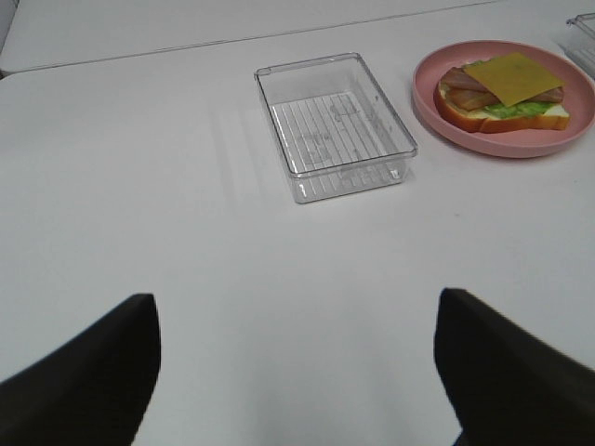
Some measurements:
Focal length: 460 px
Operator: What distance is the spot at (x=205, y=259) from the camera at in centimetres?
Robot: 43.4 centimetres
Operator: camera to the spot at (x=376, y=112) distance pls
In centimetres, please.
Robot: 53.6 centimetres
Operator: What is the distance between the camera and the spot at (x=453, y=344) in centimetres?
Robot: 11.0 centimetres
